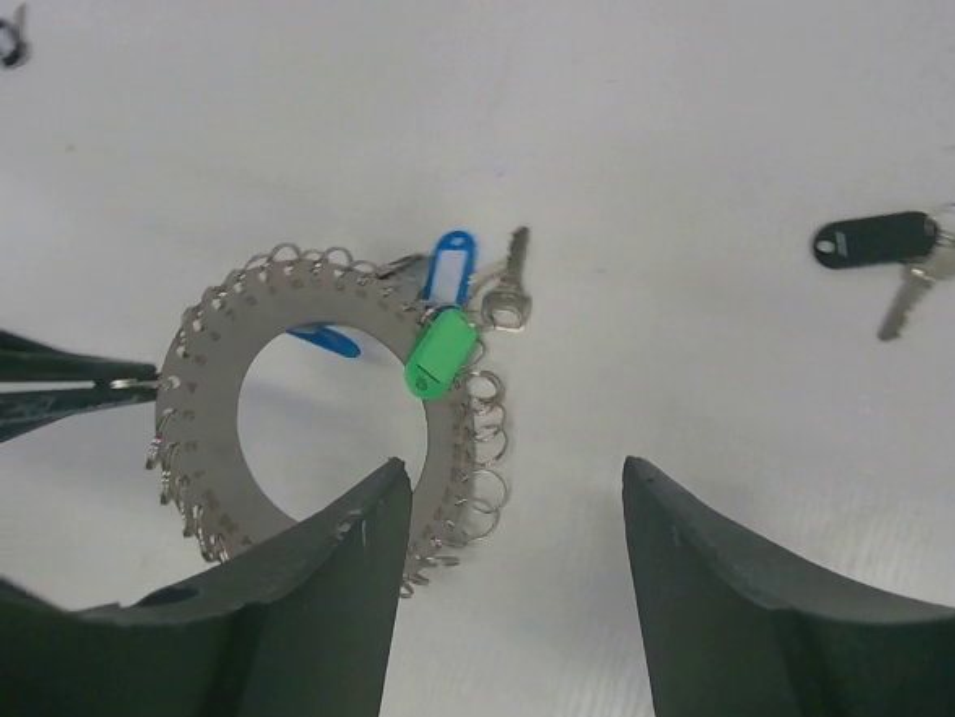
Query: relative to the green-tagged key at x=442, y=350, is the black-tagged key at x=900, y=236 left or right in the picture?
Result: right
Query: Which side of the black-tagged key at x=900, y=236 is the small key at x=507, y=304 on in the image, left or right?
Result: left
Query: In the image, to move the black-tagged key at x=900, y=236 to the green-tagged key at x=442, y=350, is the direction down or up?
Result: down
